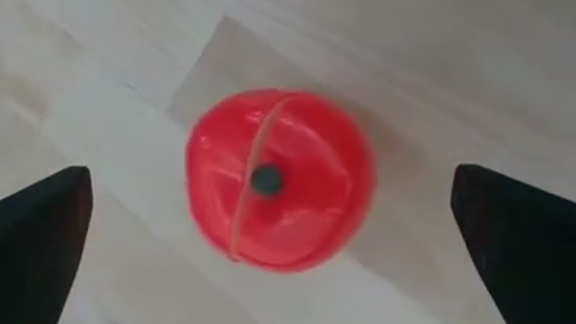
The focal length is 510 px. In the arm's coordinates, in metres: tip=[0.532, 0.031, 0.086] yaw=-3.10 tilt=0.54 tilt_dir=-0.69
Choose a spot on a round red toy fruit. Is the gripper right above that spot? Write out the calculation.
Round red toy fruit: at (280, 159)
Where the gripper would land: (311, 176)
Error right in the image ~ -0.008 m
Error up in the image ~ 0.004 m
Image right, in the arm's axes = (cos(yaw), sin(yaw)) = (cos(-3.10), sin(-3.10)) = (-0.999, -0.042)
Image up, in the arm's axes = (-sin(yaw), cos(yaw)) = (0.042, -0.999)
Move = error right * image right + error up * image up = -0.008 * (-0.999, -0.042) + 0.004 * (0.042, -0.999) = (0.008, -0.004) m
New position = tip + move = (0.532, 0.031) + (0.008, -0.004) = (0.540, 0.027) m
Distance to move = sqrt(0.008**2 + (-0.004)**2) = 0.009 m
Lined up (within 0.02 m)? 0.009 < 0.02, so yes
